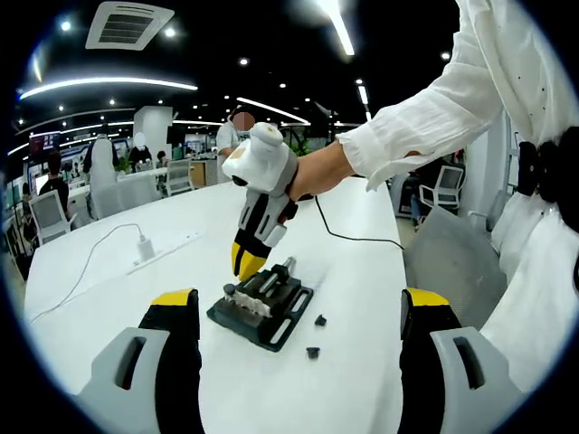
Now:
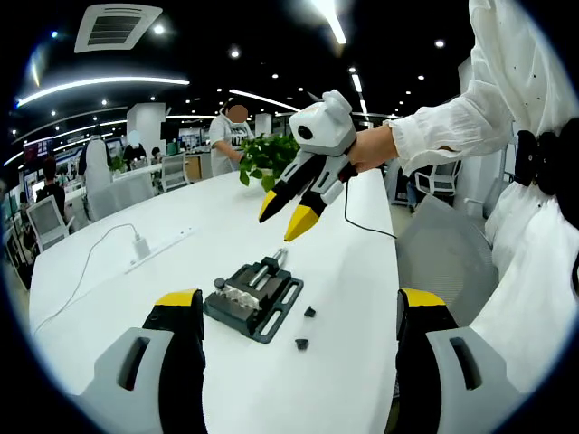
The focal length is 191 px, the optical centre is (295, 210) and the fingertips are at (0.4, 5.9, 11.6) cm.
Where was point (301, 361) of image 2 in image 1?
[312, 369]
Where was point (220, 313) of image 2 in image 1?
[228, 319]
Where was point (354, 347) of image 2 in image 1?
[365, 356]
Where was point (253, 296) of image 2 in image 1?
[264, 303]
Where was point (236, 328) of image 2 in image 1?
[245, 335]
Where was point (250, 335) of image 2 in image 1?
[260, 343]
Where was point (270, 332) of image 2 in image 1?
[280, 340]
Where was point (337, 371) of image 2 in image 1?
[349, 379]
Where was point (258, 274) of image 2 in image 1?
[268, 281]
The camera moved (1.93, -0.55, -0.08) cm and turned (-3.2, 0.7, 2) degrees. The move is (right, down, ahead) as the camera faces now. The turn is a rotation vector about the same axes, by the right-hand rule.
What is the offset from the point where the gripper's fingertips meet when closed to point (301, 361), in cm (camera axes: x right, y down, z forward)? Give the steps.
Same point in image 1: (312, 369)
Lens distortion: too large to triangulate
Depth by eye ≈ 19.8 cm
Right of the camera ≈ 0.8 cm
Down from the camera ≈ 20.2 cm
Offset = (right, down, depth) - fingertips = (0.8, 20.2, 19.8) - (0.4, 5.9, 11.6) = (0.4, 14.3, 8.2) cm
Is that point where the fingertips would close? no
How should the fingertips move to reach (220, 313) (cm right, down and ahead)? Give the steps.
Same point in image 1: (228, 319)
Lens distortion: too large to triangulate
Depth by eye ≈ 23.8 cm
Right of the camera ≈ -11.2 cm
Down from the camera ≈ 15.2 cm
Offset = (right, down, depth) - fingertips = (-11.2, 15.2, 23.8) - (0.4, 5.9, 11.6) = (-11.6, 9.3, 12.2) cm
Is that point where the fingertips would close? no
